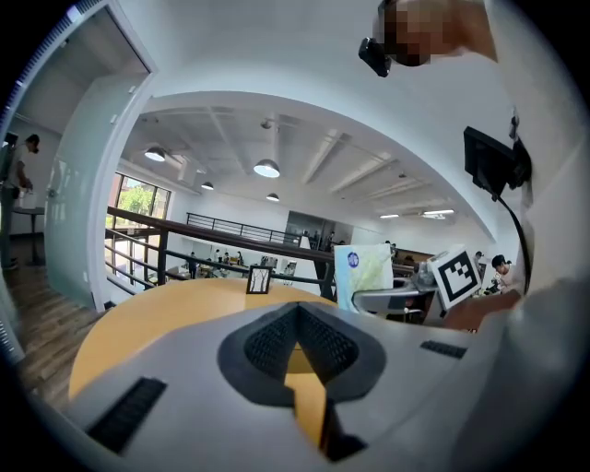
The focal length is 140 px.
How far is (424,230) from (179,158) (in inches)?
310.57

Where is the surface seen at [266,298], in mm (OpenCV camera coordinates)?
(-133, 299, 619)

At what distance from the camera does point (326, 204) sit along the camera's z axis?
5.222 metres

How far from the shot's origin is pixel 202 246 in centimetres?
459.3

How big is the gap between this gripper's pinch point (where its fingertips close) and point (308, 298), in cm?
67.5

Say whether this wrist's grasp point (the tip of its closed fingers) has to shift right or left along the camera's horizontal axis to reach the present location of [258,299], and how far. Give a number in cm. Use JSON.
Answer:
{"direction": "left", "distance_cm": 17.4}

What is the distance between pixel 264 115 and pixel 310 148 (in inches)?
62.03

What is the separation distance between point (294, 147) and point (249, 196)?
96.46 inches

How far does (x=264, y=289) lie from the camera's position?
25.59 inches

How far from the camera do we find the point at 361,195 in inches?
189.84

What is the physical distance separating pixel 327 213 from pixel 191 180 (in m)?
4.606

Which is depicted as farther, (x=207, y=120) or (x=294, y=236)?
(x=294, y=236)

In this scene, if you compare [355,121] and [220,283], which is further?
[355,121]

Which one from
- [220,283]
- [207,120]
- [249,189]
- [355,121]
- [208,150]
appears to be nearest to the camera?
[220,283]

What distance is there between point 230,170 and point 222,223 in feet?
6.656

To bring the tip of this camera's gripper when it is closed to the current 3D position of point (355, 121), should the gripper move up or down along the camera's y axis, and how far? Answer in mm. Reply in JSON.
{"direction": "up", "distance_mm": 898}

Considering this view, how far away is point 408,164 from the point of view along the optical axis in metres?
1.058

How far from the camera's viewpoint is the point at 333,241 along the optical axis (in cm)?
543.1

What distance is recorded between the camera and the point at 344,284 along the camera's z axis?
0.616 ft

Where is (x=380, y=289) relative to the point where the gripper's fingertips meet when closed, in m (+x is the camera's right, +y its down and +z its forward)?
(0.117, 0.027, 0.068)

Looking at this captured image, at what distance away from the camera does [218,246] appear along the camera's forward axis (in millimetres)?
4714

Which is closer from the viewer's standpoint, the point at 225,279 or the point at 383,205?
the point at 225,279

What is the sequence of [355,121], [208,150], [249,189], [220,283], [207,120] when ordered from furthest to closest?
1. [249,189]
2. [208,150]
3. [207,120]
4. [355,121]
5. [220,283]

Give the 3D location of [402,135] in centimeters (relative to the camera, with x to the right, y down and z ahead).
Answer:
(94.6, -88.5, 88.6)

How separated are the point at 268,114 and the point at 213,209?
3.901 m

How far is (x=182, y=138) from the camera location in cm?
254.9

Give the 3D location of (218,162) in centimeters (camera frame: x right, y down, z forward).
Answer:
(-262.0, -250.3, 413.7)
